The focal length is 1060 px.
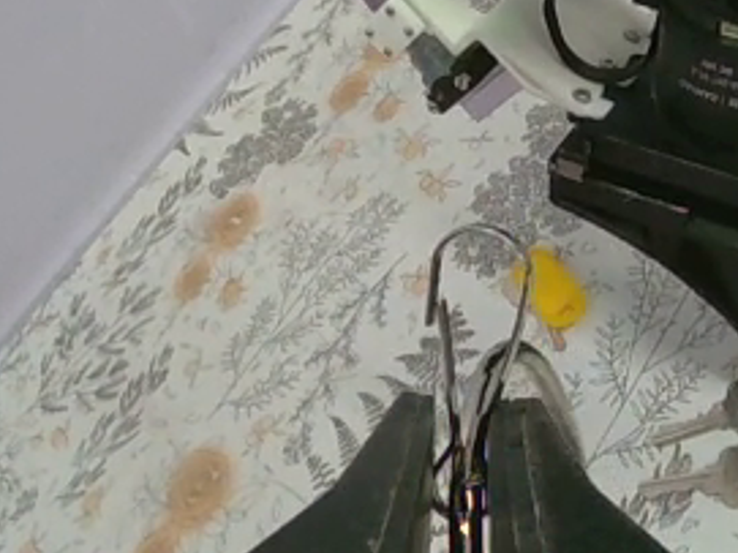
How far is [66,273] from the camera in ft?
2.379

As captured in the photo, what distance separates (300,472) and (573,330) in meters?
0.150

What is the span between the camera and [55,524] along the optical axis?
598mm

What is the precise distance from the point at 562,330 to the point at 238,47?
38.2cm

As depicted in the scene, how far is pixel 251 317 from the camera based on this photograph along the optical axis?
594 millimetres

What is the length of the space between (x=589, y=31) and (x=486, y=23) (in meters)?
0.034

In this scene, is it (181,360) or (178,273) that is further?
(178,273)

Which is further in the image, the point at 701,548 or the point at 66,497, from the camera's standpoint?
the point at 66,497

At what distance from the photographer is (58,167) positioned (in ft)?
2.397

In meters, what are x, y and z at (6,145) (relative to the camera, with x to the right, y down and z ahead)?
(-0.230, -0.084, 0.705)

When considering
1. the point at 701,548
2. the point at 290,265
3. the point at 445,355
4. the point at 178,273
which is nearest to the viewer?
the point at 701,548

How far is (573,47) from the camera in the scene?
337 mm

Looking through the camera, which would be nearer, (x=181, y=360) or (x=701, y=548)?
(x=701, y=548)

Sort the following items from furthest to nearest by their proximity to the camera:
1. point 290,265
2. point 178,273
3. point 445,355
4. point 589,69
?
point 178,273, point 290,265, point 445,355, point 589,69

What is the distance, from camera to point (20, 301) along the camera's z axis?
0.743 metres

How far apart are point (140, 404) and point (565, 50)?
366 millimetres

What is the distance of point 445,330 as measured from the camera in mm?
489

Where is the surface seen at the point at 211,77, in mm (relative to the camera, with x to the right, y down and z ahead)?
(-108, -138, 751)

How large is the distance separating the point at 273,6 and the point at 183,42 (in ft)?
0.220

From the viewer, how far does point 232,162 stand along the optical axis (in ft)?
2.242

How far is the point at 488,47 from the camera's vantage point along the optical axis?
0.347m

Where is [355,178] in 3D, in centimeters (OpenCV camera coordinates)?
(-0.7, -5.5, 60.4)

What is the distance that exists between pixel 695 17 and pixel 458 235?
26.8 centimetres
